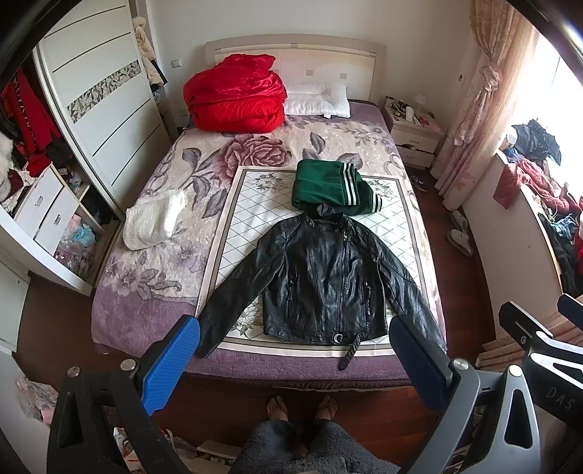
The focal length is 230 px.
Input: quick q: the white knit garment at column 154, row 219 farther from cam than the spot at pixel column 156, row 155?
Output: no
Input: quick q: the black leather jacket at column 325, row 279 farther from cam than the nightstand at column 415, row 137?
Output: no
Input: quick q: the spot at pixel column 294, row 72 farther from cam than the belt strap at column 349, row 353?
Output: yes
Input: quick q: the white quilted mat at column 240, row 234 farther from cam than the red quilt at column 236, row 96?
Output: no
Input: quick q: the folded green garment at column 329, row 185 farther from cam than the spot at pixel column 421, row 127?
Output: no
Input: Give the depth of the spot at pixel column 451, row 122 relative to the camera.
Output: about 108.9 centimetres
